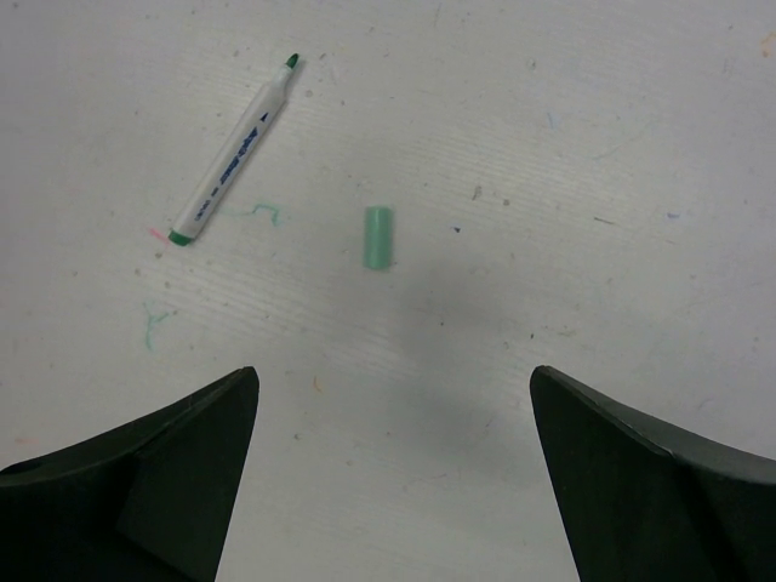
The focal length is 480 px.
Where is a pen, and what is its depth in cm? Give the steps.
Location: (264, 106)
Opposite edges: (176, 242), (298, 55)
Apparent span = sqrt((298 - 176)^2 + (242 - 55)^2) = 223 px
True span ≈ 11.0 cm
Distance = focal length * true span / apparent span = 480 * 11.0 / 223 = 23.7 cm
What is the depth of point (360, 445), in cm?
25.9
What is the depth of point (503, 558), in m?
0.262
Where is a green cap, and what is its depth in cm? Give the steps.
Location: (378, 217)
Opposite edges: (377, 206), (377, 269)
Apparent span = 269 - 206 = 63 px
True span ≈ 3.1 cm
Distance = focal length * true span / apparent span = 480 * 3.1 / 63 = 23.6 cm
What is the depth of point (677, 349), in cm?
23.8
